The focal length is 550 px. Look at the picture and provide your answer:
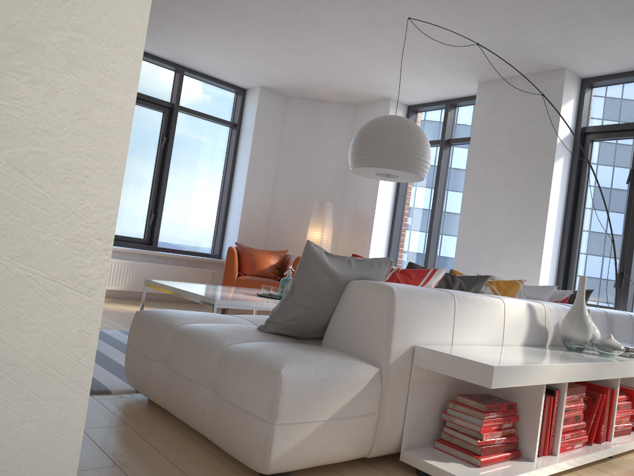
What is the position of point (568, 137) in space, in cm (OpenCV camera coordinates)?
(252, -101, 551)

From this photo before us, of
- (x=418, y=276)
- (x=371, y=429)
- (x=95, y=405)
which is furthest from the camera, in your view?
(x=418, y=276)

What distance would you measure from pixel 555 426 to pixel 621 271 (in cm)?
331

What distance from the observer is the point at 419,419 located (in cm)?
224

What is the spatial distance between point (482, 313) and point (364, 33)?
360 cm

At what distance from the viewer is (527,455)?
2.30 m

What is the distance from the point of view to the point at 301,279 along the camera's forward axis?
229 centimetres

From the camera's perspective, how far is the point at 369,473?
2103mm

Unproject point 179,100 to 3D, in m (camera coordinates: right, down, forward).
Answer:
(-1.76, -1.77, 7.05)

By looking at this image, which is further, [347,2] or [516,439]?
[347,2]

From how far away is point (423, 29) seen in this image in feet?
16.4

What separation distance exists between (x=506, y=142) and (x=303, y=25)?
2430 mm

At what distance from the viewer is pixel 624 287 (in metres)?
5.05

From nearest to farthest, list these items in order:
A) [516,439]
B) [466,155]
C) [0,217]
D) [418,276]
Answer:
1. [0,217]
2. [516,439]
3. [418,276]
4. [466,155]

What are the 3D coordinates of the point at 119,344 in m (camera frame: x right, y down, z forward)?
(-1.36, 0.73, 3.79)

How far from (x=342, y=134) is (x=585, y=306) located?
5203mm

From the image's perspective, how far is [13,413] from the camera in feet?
0.96

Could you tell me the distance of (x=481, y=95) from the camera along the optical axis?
6.11 metres

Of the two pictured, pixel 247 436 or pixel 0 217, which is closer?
pixel 0 217

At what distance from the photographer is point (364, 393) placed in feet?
6.68

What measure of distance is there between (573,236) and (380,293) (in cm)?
412

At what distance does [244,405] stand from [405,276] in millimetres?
1112

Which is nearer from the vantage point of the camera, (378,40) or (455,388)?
(455,388)
